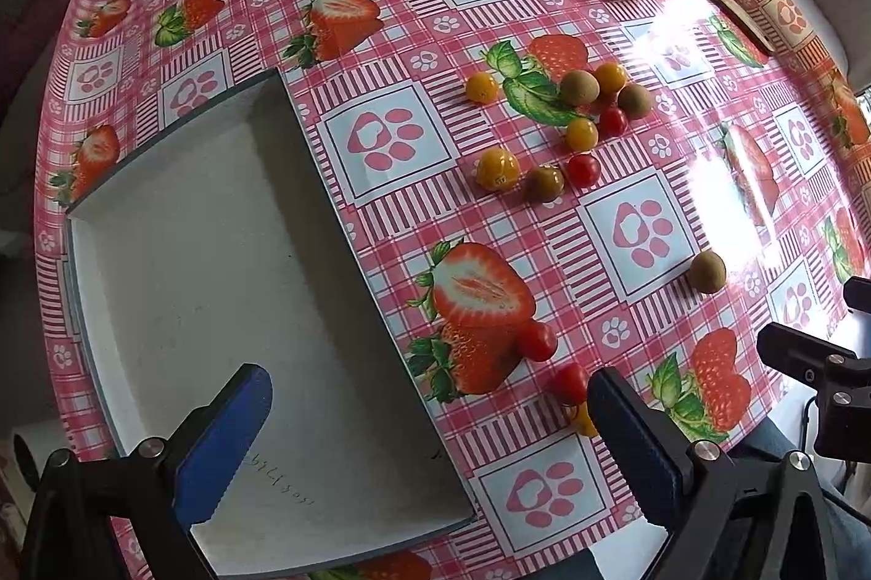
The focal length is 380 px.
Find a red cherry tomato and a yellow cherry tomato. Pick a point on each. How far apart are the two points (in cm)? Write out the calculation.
Red cherry tomato: at (538, 339), depth ≈ 19.1 cm
Yellow cherry tomato: at (496, 172), depth ≈ 20.6 cm
Gap in the image plane ≈ 9.3 cm
Depth gap = 20.6 − 19.1 = 1.5 cm
Total distance = √(gap in the image plane² + depth gap²) = √(9.3² + 1.5²) = 9.4 cm
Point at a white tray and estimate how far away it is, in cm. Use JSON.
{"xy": [212, 258], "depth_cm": 22.0}
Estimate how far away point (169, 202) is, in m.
0.229
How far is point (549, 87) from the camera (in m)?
0.236
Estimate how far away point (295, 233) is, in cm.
22.1
